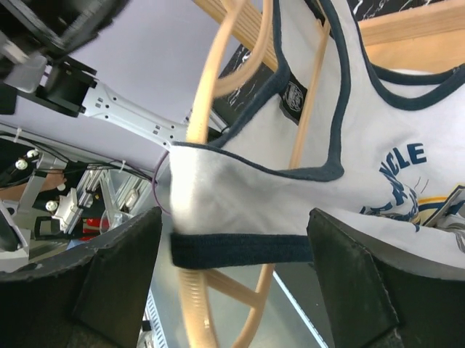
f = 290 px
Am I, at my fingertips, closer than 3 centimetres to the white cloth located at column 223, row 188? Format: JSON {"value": true}
